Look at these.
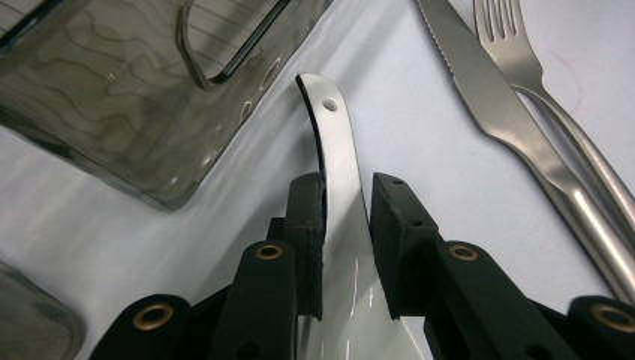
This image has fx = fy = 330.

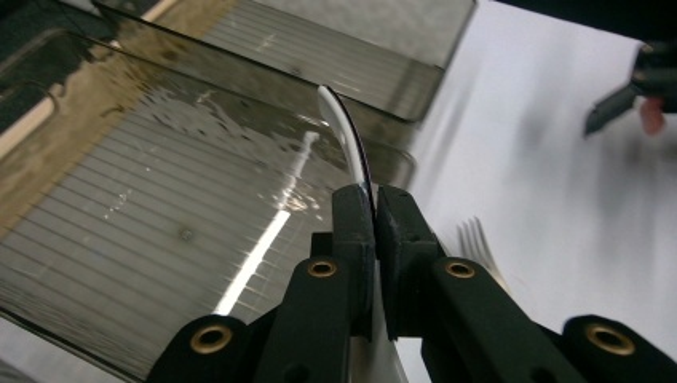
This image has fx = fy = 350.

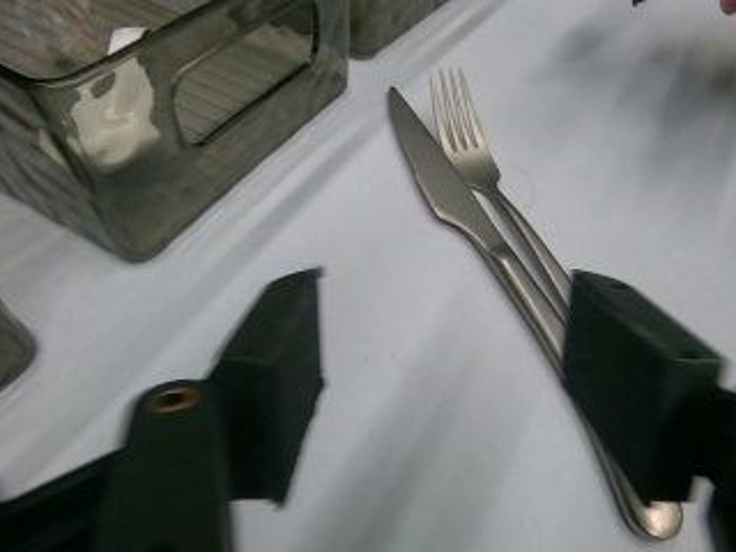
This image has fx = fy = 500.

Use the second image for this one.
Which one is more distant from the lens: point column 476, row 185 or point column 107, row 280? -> point column 476, row 185
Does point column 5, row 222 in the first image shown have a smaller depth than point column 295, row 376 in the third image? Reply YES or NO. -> NO
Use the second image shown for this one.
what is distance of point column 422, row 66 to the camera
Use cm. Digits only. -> 34.0
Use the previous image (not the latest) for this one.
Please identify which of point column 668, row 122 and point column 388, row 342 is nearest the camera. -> point column 388, row 342
